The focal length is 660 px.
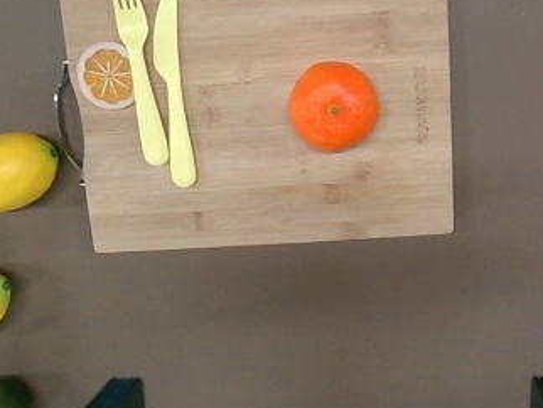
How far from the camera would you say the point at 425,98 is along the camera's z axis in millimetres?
559

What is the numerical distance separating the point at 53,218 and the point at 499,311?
429 millimetres

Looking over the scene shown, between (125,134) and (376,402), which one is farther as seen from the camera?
(376,402)

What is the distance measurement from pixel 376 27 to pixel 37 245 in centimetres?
37.2

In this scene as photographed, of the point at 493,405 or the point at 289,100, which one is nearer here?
the point at 289,100

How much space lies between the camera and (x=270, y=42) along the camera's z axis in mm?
564

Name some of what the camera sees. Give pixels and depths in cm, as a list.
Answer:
- orange (334, 105): 51.4 cm

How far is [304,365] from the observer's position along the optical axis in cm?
65.4

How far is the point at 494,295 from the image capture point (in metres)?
0.61

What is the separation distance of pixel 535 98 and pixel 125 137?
0.37 m

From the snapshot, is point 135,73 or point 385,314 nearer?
point 135,73

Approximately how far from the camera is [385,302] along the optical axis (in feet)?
2.06

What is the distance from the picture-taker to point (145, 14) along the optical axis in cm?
56.8

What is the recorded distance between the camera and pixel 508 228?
593mm

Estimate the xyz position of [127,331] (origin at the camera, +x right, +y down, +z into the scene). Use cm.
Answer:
(-13.4, 12.0, 66.6)

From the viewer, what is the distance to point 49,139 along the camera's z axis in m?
0.62

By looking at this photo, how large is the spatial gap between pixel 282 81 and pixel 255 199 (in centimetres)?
11.0

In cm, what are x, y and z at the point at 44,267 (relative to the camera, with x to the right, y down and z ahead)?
(-20.7, 5.7, 65.8)
